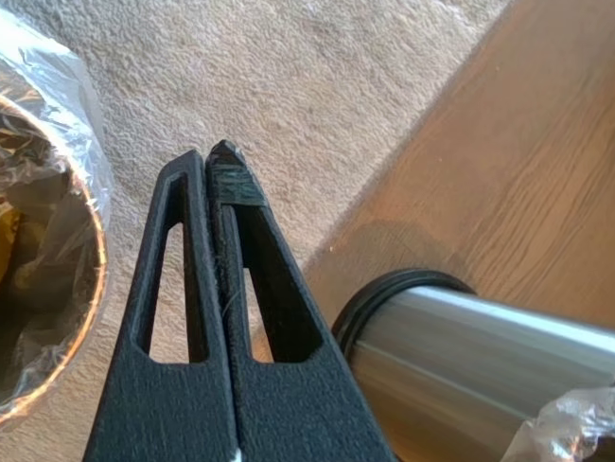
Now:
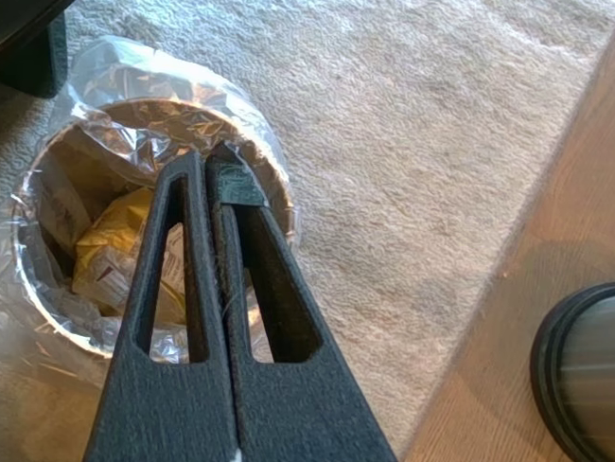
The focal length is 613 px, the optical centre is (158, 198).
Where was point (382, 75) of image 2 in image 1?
[267, 1]
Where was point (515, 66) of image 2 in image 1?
[406, 22]
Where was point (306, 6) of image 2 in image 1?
out of view
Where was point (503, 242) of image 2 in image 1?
[339, 216]
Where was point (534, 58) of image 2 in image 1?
[427, 15]
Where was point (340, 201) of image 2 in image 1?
[185, 146]
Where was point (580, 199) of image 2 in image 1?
[421, 180]
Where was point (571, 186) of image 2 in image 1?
[418, 166]
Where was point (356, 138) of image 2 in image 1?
[220, 74]
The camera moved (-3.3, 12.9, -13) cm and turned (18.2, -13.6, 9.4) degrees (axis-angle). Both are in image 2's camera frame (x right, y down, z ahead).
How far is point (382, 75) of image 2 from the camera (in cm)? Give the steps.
Match in image 1: (267, 1)
Lens distortion: small
With the camera's turn undone = (267, 1) rotated by (-18.2, 13.6, -9.4) degrees = (397, 169)
Shift in y = 169 - 75 = 94 px
Pixels from centre = 169 - 198 = -29 px
Depth = (focal length * move down - pixels from centre * move ahead) / shift = (613 * 12.9 - (-29) * (-13)) / 94 = (7907.7 - 377) / 94 = 7530.7 / 94 = 80.1 cm
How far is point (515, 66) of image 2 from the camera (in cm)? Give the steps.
Match in image 1: (406, 22)
Lens distortion: small
With the camera's turn undone = (406, 22) rotated by (-18.2, 13.6, -9.4) degrees = (558, 159)
Shift in y = 159 - 66 = 93 px
Pixels from centre = 159 - 198 = -39 px
Depth = (focal length * move down - pixels from centre * move ahead) / shift = (613 * 12.9 - (-39) * (-13)) / 93 = (7907.7 - 507) / 93 = 7400.7 / 93 = 79.6 cm
